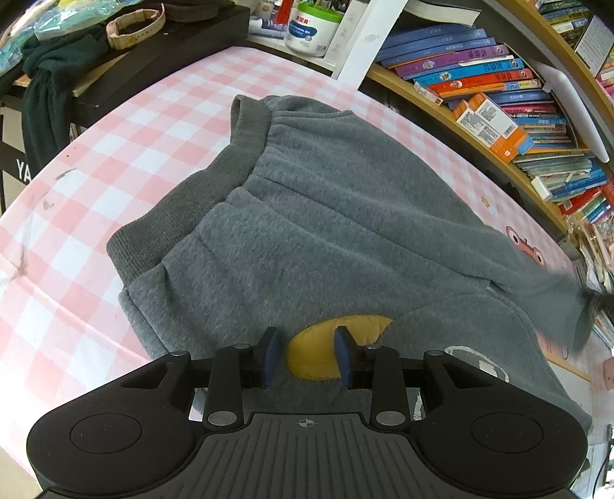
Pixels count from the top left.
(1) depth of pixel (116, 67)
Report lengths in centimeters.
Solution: 21.9
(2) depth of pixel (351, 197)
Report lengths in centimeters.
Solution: 21.5
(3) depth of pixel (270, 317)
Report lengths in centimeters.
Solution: 16.0
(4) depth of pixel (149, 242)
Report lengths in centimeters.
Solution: 15.0
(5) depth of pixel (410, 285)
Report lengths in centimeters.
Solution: 20.6
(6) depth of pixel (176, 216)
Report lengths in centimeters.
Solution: 16.5
